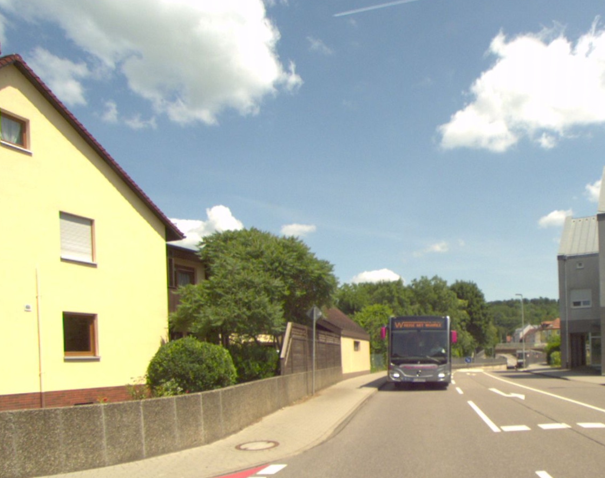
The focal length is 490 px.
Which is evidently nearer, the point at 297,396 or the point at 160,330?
the point at 297,396

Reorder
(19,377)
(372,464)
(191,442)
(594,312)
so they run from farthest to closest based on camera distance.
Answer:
(594,312)
(19,377)
(191,442)
(372,464)

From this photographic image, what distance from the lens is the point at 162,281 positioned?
17.7m

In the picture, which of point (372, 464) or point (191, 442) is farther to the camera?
point (191, 442)

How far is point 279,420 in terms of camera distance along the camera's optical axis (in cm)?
1135

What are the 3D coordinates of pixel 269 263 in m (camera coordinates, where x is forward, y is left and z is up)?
(15.08, 0.82, -0.77)

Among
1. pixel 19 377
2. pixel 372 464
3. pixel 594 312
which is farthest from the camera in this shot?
pixel 594 312

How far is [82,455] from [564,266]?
35.1 metres

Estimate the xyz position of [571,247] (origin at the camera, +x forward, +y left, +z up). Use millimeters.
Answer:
(35330, -20557, -255)

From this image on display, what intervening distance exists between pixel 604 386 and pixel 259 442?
15545 mm

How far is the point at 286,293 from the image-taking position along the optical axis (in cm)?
1483

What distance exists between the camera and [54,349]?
563 inches

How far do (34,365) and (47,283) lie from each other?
85.0 inches

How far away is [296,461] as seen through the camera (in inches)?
303

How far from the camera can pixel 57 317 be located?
14.6 metres

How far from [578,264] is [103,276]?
31.4 m

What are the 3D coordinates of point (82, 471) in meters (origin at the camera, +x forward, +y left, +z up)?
(7.45, 3.16, -3.41)

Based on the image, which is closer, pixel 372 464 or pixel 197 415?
pixel 372 464

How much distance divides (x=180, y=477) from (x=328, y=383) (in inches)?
520

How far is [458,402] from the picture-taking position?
14.3 m

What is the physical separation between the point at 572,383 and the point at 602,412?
1114cm

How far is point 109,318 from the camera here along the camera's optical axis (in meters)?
15.8

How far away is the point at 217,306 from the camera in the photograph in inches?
565
